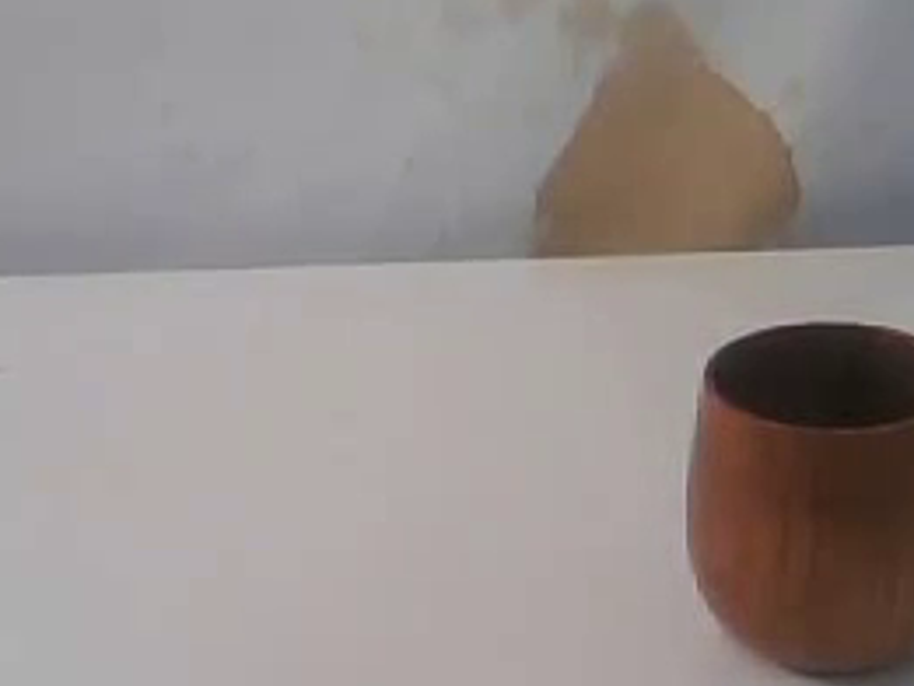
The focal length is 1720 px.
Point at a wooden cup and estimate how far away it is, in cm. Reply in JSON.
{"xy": [828, 481], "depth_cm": 41.7}
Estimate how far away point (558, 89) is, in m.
0.743
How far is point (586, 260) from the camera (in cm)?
74.8
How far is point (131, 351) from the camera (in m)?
0.691
